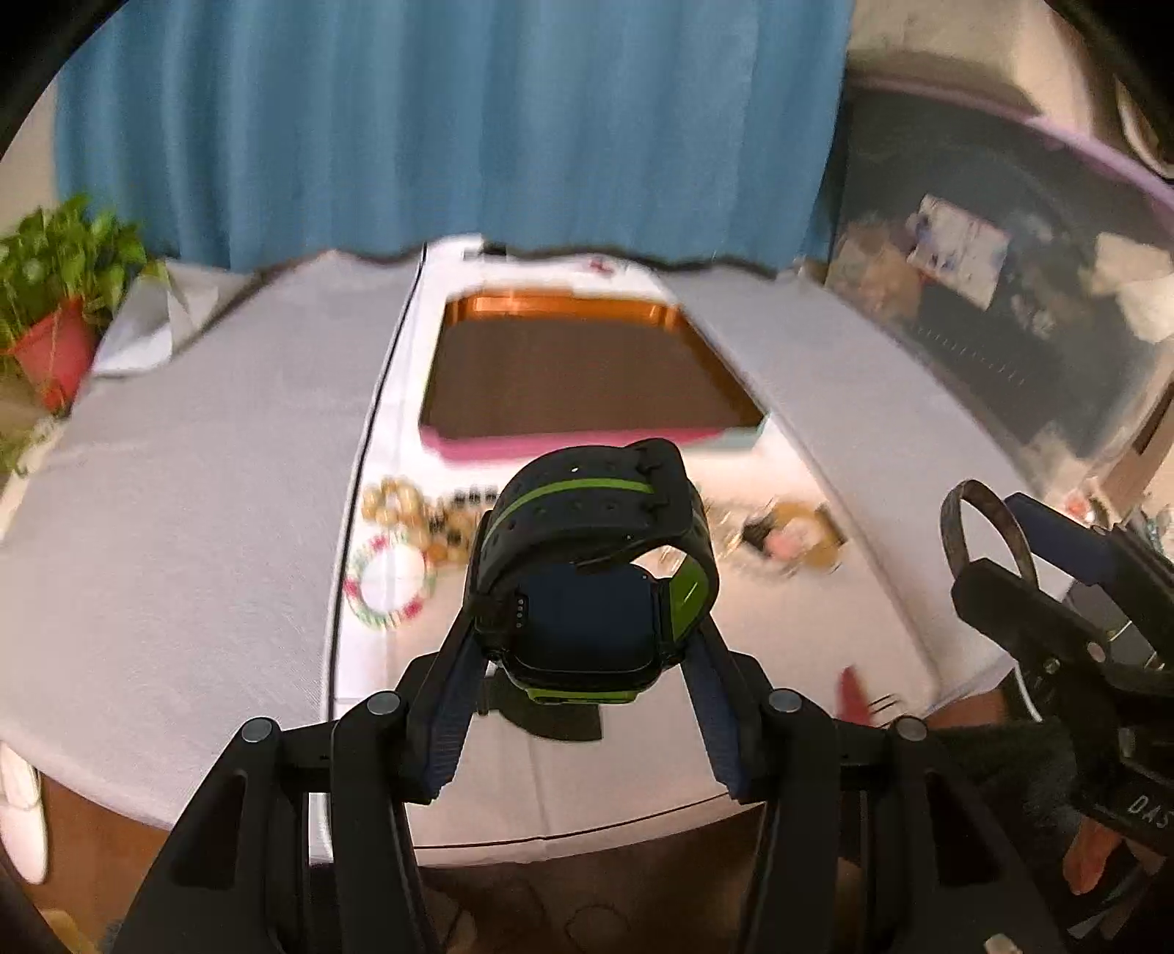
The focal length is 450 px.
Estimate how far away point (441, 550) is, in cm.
22.0
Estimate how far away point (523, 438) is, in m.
0.277
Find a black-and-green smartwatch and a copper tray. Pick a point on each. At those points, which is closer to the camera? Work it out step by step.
Black-and-green smartwatch: at (577, 624), depth ≈ 11.3 cm
Copper tray: at (532, 369), depth ≈ 36.8 cm
Depths: 11.3 < 36.8
Closer: black-and-green smartwatch
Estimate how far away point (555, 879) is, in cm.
13.0
